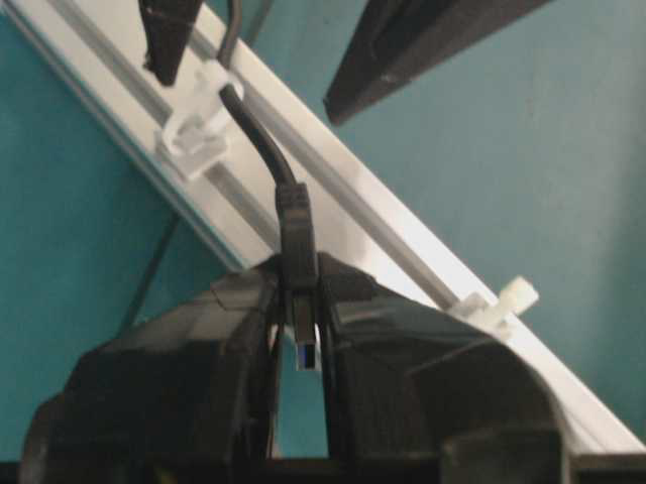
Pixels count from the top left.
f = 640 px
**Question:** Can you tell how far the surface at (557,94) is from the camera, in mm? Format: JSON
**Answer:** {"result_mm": 278}

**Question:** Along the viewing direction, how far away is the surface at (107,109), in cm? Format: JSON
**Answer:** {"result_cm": 22.9}

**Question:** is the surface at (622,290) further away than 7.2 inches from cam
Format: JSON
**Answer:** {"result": true}

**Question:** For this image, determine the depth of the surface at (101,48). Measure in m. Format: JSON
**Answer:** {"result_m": 0.240}

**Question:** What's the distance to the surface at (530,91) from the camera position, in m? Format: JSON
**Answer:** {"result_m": 0.277}

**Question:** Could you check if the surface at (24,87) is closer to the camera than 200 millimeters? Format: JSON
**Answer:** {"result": false}

